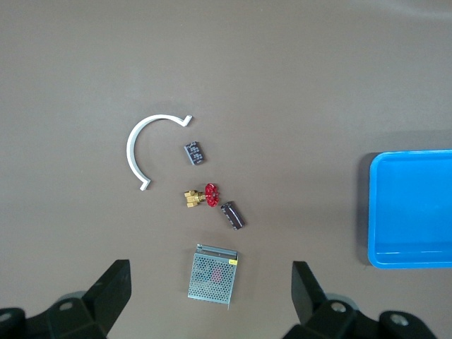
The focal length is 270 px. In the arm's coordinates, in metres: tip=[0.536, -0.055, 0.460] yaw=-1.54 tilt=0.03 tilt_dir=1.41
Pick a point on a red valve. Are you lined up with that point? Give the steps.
Red valve: at (212, 193)
Where the gripper would land: (230, 182)
Error right in the image: about -0.037 m
Error up in the image: about -0.019 m
Image right, in the arm's axes = (cos(yaw), sin(yaw)) = (cos(-1.54), sin(-1.54)) = (0.031, -1.000)
Image up, in the arm's axes = (-sin(yaw), cos(yaw)) = (1.000, 0.031)
Move = error right * image right + error up * image up = -0.037 * (0.031, -1.000) + (-0.019) * (1.000, 0.031) = (-0.020, 0.036) m
Target = tip + move = (0.536, -0.055) + (-0.020, 0.036) = (0.516, -0.019) m
Length of the move = sqrt((-0.020)^2 + 0.036^2) = 0.041 m
Lined up (within 0.02 m)? 0.041 >= 0.02, so no
